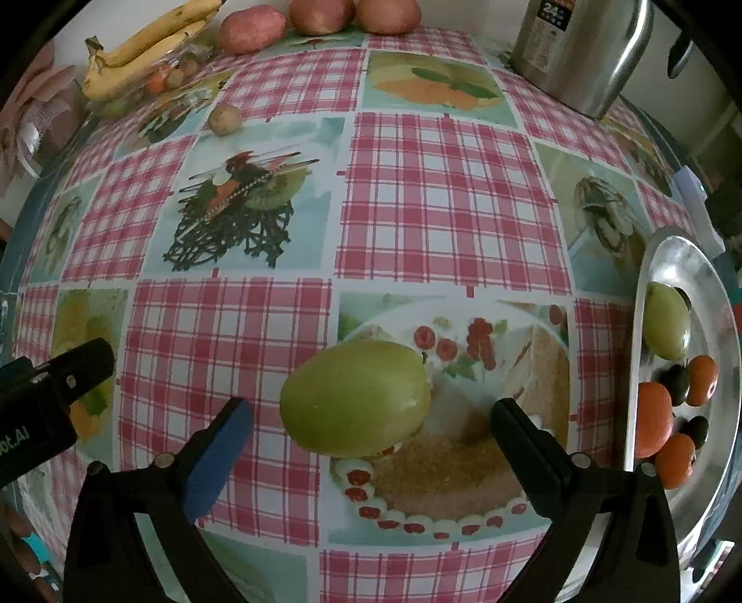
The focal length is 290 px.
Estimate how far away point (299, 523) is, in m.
0.100
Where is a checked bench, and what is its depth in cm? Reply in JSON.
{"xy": [445, 195], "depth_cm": 13.7}
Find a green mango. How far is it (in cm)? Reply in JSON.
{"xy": [355, 399], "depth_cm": 8.0}
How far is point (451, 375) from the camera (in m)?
0.117
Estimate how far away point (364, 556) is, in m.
0.096
